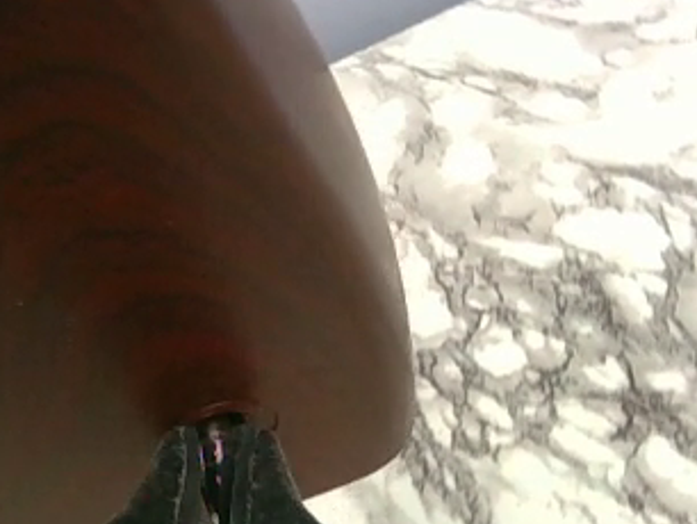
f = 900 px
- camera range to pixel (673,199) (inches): 18.4
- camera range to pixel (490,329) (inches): 16.3
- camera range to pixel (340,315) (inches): 5.0
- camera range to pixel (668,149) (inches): 19.7
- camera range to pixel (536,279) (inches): 17.1
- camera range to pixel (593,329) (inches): 15.9
